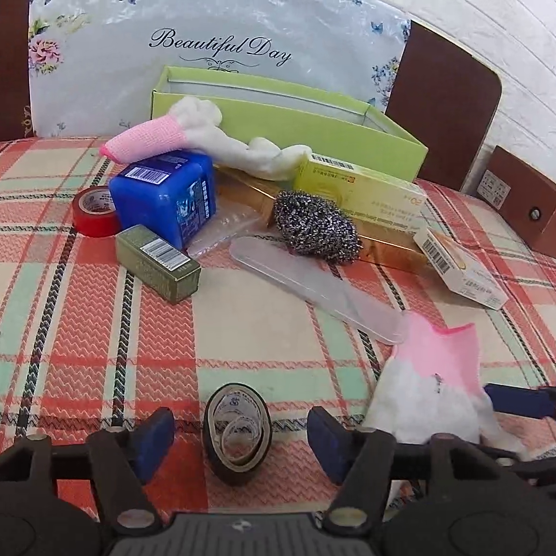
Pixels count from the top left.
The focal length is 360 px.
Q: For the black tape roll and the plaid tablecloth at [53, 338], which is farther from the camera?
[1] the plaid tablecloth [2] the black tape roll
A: 1
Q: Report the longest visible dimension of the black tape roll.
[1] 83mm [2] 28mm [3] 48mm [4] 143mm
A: 3
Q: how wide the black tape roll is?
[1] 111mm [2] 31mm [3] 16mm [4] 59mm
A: 2
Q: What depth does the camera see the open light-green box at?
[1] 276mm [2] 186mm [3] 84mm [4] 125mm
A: 1
